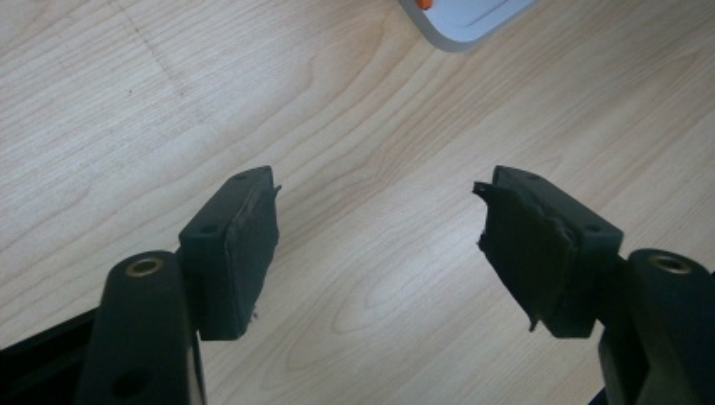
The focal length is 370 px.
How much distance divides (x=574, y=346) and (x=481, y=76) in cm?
17.4

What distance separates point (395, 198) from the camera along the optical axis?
20.9 cm

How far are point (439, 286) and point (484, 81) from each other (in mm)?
129

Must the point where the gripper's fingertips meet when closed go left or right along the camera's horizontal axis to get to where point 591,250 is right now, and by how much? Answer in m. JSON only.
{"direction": "right", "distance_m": 0.042}

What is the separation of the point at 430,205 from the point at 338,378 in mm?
107

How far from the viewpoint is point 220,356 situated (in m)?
0.181

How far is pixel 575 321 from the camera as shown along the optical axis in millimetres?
80

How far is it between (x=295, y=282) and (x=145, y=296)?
0.428 feet

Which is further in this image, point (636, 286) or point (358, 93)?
point (358, 93)

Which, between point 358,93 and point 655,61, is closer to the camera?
point 358,93

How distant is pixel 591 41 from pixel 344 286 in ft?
0.764

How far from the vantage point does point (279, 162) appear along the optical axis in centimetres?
19.9

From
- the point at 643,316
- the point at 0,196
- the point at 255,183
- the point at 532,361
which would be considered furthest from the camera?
the point at 532,361

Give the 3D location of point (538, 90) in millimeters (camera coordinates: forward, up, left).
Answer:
(235, 73, -117)

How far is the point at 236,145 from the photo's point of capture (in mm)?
196

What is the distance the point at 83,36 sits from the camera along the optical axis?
188 millimetres

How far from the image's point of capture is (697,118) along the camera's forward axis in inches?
10.13

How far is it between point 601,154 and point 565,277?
0.205 metres

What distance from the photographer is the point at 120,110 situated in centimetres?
18.7

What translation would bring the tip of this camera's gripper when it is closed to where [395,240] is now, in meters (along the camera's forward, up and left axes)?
(0.098, -0.026, -0.016)

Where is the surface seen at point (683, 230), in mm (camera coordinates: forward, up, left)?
(244, -18, -219)

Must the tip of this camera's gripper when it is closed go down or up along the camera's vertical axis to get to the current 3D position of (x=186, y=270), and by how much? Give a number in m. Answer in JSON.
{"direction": "down", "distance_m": 0.019}

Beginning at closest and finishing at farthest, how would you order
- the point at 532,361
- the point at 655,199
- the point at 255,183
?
the point at 255,183 < the point at 532,361 < the point at 655,199

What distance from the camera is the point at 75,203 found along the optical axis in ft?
0.584

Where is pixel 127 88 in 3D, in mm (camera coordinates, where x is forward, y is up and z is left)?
(189, 59, 120)

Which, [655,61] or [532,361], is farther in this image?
[655,61]

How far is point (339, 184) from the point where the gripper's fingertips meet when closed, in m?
0.097
